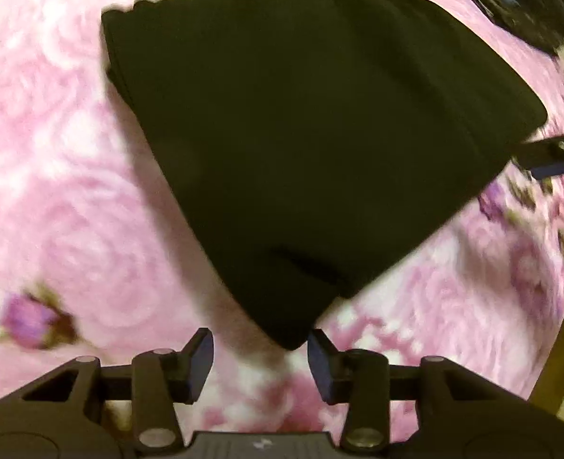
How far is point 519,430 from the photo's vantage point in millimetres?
52

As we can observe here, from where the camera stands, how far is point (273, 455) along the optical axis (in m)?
0.055

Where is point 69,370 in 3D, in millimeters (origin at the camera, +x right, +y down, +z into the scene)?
(-61, 39, 81)

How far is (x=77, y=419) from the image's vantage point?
0.057 metres

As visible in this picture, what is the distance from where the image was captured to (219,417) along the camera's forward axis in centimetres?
16.8

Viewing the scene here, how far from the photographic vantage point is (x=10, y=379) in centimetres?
14.3

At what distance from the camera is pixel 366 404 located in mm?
72

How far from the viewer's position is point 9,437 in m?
0.044

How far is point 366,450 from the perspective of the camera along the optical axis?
5.6 centimetres

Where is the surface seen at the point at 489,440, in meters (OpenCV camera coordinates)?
(0.042, 0.041, 0.051)

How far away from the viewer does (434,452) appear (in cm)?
5.1

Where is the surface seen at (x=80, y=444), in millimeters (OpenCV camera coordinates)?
(-38, 40, 49)
